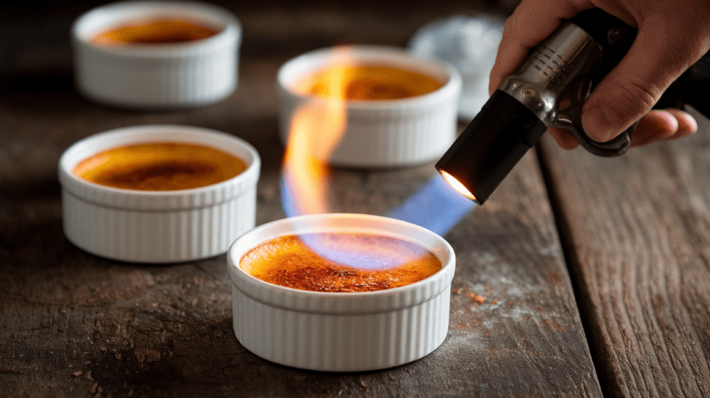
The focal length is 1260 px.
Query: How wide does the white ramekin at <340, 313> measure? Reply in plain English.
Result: Measured across, the white ramekin at <340, 313> comes to 8.5 centimeters.
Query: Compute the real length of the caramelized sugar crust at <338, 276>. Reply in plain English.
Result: At its longest, the caramelized sugar crust at <338, 276> measures roughly 8.5 centimeters.
